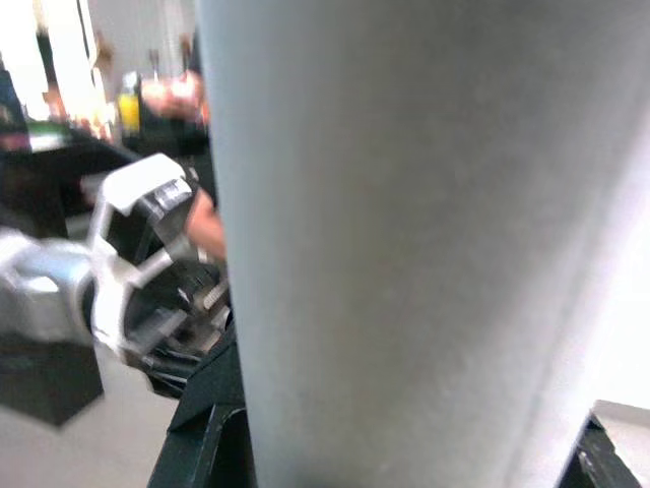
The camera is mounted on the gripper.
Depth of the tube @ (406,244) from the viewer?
The tube @ (406,244) sits about 4.8 cm away.
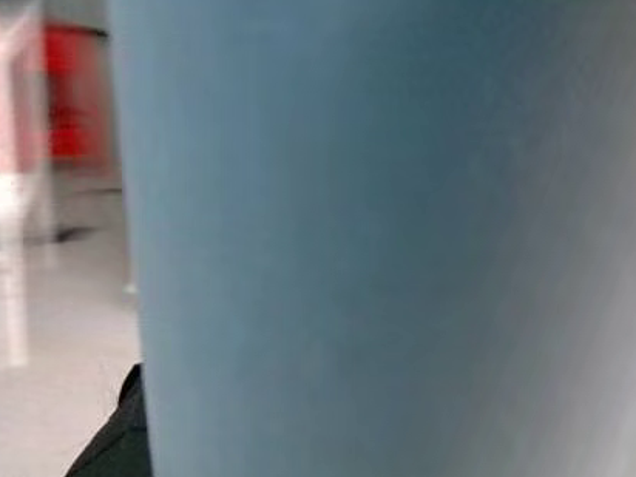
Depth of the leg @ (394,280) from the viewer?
The leg @ (394,280) sits about 5.1 cm away.
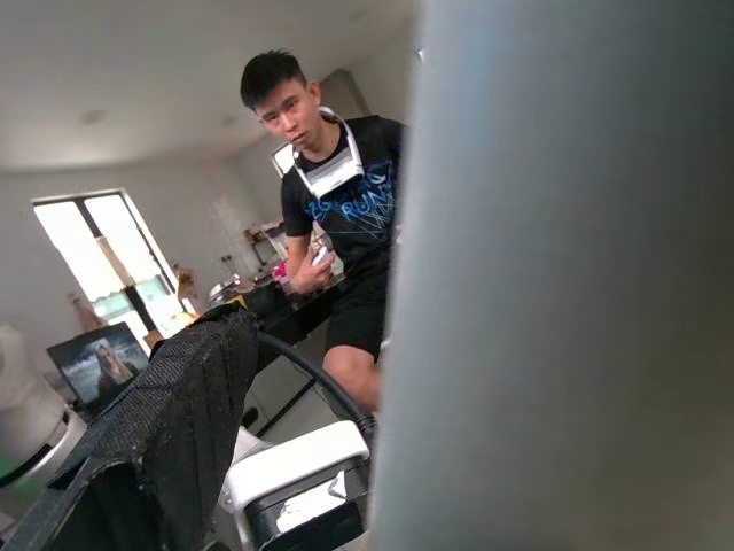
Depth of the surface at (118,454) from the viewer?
The surface at (118,454) sits about 6.1 cm away.
